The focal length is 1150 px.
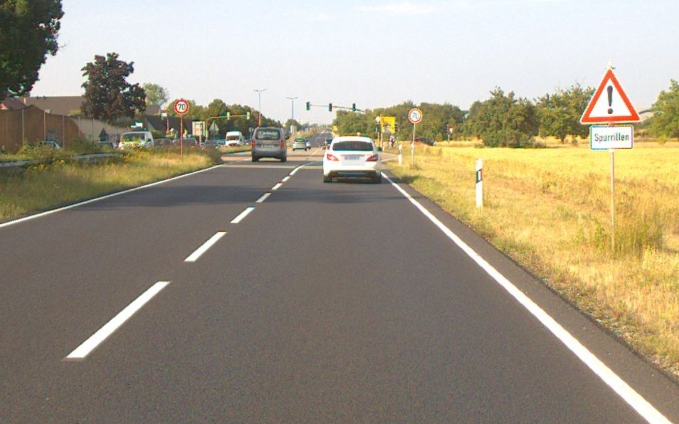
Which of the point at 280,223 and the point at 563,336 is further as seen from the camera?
the point at 280,223

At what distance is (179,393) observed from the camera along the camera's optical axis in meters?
6.89

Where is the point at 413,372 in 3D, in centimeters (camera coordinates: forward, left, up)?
(756, -48, -99)

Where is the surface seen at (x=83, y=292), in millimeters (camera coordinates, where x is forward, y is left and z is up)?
(11296, 2483, -733)

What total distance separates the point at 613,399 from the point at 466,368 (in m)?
1.10

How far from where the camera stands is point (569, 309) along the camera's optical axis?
10.3 metres

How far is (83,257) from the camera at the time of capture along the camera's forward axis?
14553 mm

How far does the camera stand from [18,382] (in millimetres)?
7253

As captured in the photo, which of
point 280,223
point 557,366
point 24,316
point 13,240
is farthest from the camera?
point 280,223

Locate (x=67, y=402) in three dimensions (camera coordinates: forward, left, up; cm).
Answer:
(667, 155, -103)

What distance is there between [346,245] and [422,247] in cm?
110

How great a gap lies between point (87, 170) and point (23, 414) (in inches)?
1137

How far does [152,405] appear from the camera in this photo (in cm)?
665

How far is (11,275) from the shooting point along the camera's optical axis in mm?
12615

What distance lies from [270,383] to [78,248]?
28.2 ft

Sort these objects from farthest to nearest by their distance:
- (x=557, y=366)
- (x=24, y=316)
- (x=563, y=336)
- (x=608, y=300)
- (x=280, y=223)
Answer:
(x=280, y=223)
(x=608, y=300)
(x=24, y=316)
(x=563, y=336)
(x=557, y=366)

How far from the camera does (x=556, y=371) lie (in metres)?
7.59

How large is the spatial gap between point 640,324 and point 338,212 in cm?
1350

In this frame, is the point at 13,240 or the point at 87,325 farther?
the point at 13,240

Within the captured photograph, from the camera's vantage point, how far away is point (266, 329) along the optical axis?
9.29 metres

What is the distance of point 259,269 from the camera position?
13250mm

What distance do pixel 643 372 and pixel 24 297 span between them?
19.8ft

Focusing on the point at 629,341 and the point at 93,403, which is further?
the point at 629,341
